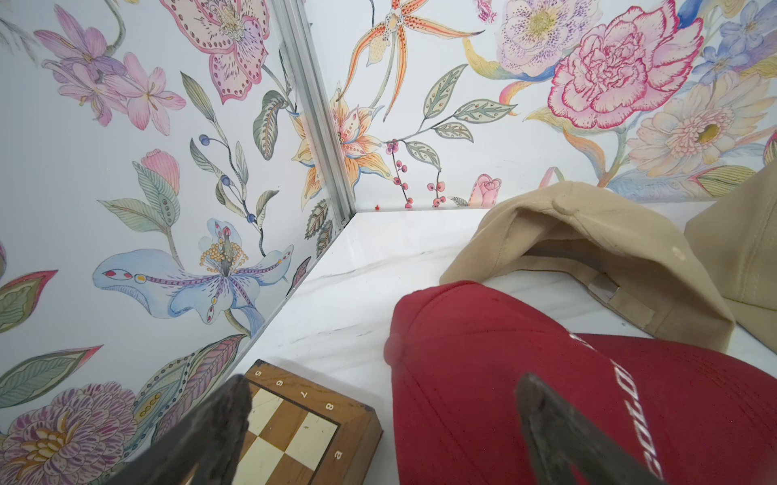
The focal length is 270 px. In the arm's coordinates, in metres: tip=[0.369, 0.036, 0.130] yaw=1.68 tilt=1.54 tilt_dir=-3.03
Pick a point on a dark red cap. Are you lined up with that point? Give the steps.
Dark red cap: pixel (681, 403)
Going straight down, the gripper lands: below the picture
Error right in the picture: about 0.152 m
Error up in the picture: about 0.033 m
Picture right, in the arm's axes = (cos(yaw), sin(yaw)) = (cos(1.68), sin(1.68)) = (-0.109, 0.994)
Picture up, in the arm's axes = (-sin(yaw), cos(yaw)) = (-0.994, -0.109)
Move = error right * picture right + error up * picture up = 0.152 * (-0.109, 0.994) + 0.033 * (-0.994, -0.109) = (-0.049, 0.147) m
Target = tip + move = (0.369, 0.036) + (-0.049, 0.147) = (0.320, 0.183) m
Distance to move = sqrt((-0.049)^2 + 0.147^2) = 0.155 m
Lined up (within 0.02 m)? 0.155 >= 0.02, so no
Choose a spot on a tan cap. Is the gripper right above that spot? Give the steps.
Tan cap: pixel (616, 241)
Going straight down, the gripper lands: below the picture
Error right in the picture: about 0.145 m
Error up in the picture: about 0.091 m
Picture right, in the arm's axes = (cos(yaw), sin(yaw)) = (cos(1.68), sin(1.68)) = (-0.109, 0.994)
Picture up, in the arm's axes = (-sin(yaw), cos(yaw)) = (-0.994, -0.109)
Move = error right * picture right + error up * picture up = 0.145 * (-0.109, 0.994) + 0.091 * (-0.994, -0.109) = (-0.106, 0.134) m
Target = tip + move = (0.369, 0.036) + (-0.106, 0.134) = (0.263, 0.170) m
Distance to move = sqrt((-0.106)^2 + 0.134^2) = 0.171 m
Lined up (within 0.02 m)? 0.171 >= 0.02, so no
